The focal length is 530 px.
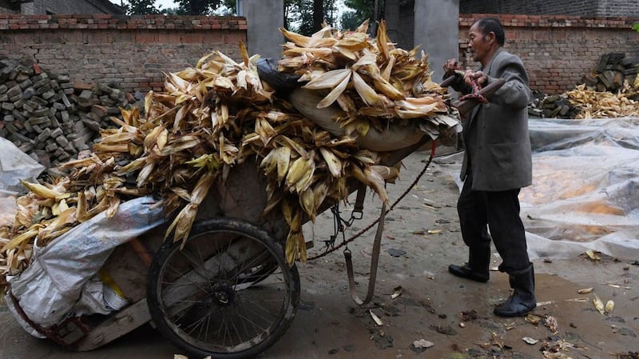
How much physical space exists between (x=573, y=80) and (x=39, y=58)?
32.2 ft

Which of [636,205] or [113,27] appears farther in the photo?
[113,27]

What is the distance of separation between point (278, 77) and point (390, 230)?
3.10 metres

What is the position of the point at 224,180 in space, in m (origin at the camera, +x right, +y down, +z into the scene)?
(-0.49, 0.00, 2.71)

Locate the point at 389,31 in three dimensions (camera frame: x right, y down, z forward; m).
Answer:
(2.32, -4.91, 17.50)

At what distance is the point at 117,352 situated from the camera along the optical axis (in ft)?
9.73

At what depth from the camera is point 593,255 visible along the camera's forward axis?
4.49 m

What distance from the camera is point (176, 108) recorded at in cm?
288

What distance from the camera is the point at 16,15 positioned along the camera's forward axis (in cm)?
841

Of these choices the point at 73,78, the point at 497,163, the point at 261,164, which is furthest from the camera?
the point at 73,78

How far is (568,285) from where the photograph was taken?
3.99 meters

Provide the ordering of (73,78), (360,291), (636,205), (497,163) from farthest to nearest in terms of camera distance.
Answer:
(73,78) → (636,205) → (360,291) → (497,163)

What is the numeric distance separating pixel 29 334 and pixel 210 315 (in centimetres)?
110

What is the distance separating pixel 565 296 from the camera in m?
3.81

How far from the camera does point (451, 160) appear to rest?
8219 mm

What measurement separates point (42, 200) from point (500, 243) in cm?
285

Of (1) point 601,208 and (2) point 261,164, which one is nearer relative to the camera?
(2) point 261,164

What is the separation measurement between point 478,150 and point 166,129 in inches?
77.6

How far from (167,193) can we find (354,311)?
5.13 ft

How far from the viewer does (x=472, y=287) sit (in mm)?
3992

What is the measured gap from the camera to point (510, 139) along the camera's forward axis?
336 centimetres

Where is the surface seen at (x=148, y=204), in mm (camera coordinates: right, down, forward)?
(-890, 129, 2746)

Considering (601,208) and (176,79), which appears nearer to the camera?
(176,79)
